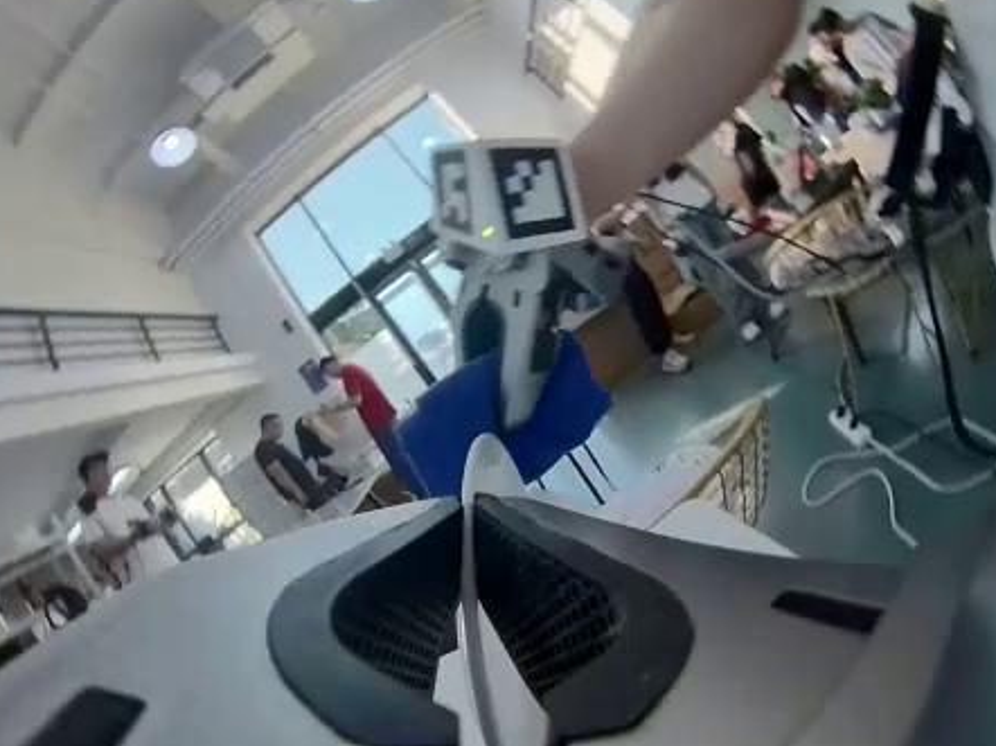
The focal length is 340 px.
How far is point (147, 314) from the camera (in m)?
3.485
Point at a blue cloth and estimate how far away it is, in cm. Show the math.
Location: (458, 406)
Edge pixels: (472, 364), (535, 476)
Size in the image = sqrt((535 - 472)^2 + (476 - 364)^2) = 129 px
Real size ≈ 9.3 cm
Distance = focal length * real size / size in the image = 340 * 9.3 / 129 = 24.5 cm
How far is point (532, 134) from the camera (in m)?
4.439
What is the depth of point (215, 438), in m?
4.741
